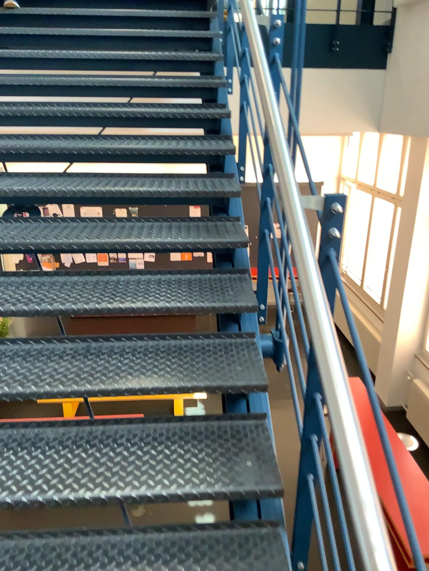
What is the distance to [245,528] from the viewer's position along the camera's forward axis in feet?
4.63

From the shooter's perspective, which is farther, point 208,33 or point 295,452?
point 208,33

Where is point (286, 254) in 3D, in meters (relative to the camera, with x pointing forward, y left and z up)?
(1.62, -0.25, 0.09)

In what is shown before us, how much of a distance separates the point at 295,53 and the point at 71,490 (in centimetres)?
157

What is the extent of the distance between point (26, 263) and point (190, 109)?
1.45 metres

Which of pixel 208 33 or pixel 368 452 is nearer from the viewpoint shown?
pixel 368 452

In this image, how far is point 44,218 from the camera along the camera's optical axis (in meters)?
2.17

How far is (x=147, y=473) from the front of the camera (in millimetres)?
1434

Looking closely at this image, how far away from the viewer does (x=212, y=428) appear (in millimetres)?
1635

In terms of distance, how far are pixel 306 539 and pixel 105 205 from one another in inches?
62.9

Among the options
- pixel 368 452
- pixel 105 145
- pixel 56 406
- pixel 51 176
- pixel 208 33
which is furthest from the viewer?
pixel 208 33

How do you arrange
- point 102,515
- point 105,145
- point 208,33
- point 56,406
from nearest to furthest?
point 102,515, point 56,406, point 105,145, point 208,33

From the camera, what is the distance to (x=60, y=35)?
3408 mm

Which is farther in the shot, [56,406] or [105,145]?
[105,145]

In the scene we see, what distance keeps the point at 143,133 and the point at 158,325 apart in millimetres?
1329

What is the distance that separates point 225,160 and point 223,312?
1.02 m

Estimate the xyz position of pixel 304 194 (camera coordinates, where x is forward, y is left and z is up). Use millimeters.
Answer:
(1291, -246, 232)

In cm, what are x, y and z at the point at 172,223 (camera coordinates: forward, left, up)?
(218, 19, 26)

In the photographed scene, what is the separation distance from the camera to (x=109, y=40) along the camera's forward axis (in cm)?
331

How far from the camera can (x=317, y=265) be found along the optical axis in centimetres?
117

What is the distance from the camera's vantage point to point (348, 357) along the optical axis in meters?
0.95

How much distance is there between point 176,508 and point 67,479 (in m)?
0.33

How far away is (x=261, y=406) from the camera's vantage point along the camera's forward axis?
1.71 m
